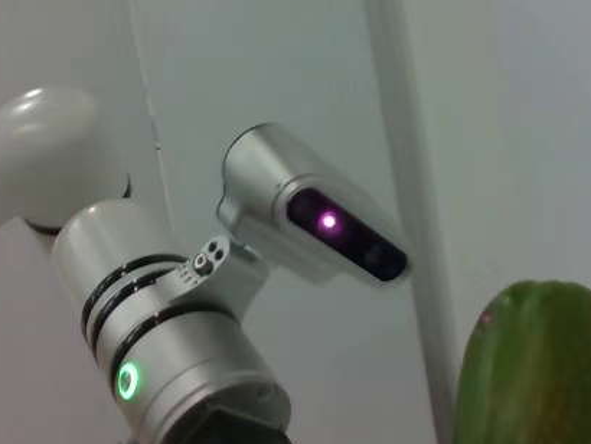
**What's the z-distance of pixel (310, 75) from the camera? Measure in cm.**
128.3 cm.

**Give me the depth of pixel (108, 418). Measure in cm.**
147.1 cm.

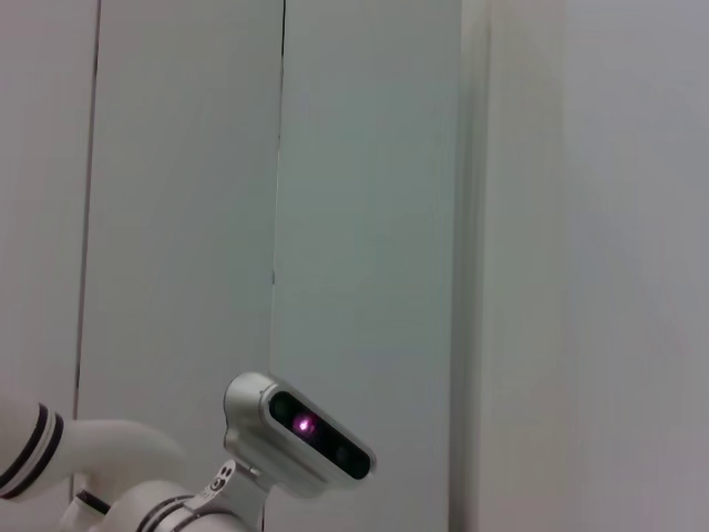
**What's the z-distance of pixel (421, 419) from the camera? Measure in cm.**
122.7 cm.

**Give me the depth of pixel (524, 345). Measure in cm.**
98.7 cm.

